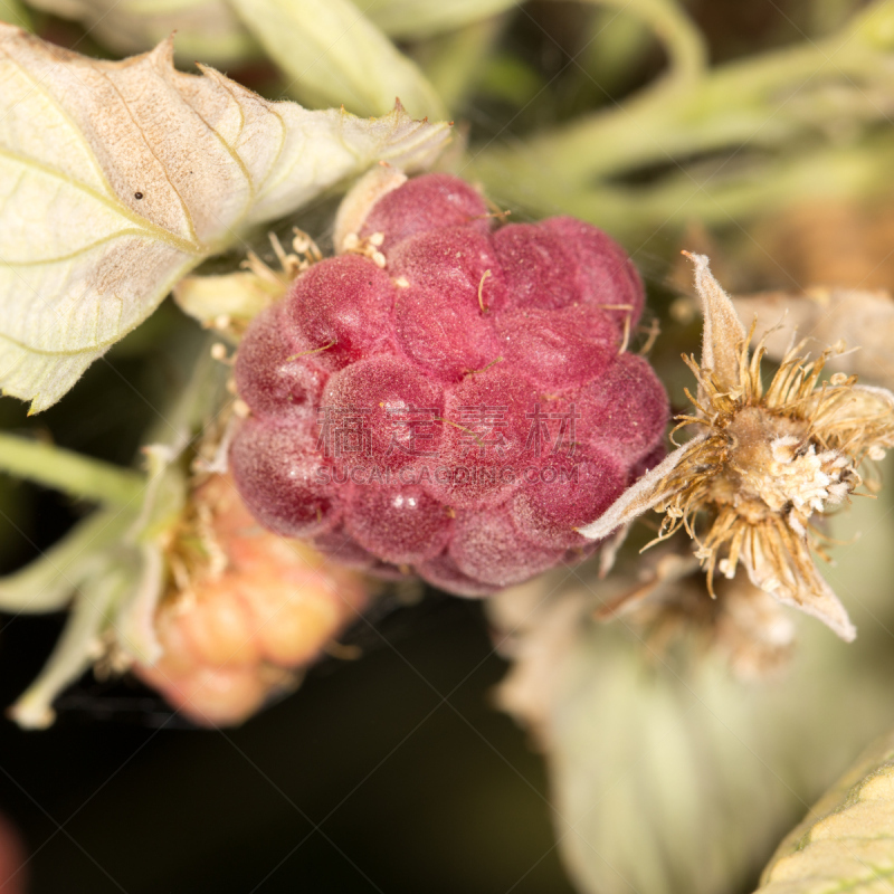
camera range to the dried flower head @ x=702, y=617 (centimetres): 6.2
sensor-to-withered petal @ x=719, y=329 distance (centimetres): 4.5
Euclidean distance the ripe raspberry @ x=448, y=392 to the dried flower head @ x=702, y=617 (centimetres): 2.6
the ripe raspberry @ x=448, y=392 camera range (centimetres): 4.3
